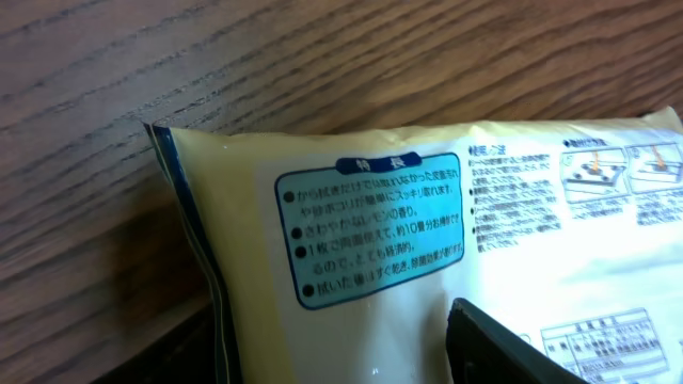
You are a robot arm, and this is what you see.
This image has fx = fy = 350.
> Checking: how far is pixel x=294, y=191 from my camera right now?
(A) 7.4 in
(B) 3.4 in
B
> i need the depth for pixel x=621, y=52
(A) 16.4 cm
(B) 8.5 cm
A
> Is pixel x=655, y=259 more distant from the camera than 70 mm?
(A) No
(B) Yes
B
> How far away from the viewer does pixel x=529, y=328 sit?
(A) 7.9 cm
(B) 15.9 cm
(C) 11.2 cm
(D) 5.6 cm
C
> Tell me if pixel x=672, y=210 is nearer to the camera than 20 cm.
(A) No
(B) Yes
B
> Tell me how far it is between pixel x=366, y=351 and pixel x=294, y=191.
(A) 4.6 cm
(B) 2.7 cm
A
